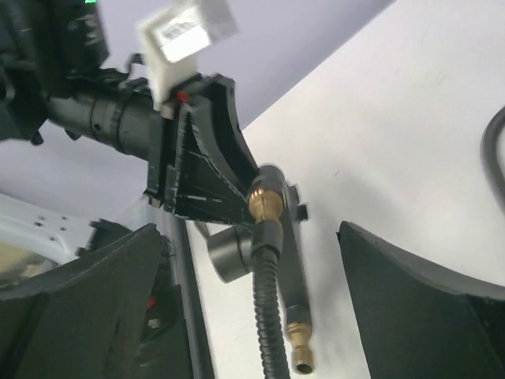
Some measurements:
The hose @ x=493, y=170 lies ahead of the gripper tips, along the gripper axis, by 0.135 m.
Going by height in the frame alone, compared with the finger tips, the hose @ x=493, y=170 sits higher.
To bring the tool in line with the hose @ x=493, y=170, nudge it right.
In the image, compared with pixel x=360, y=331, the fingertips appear higher.
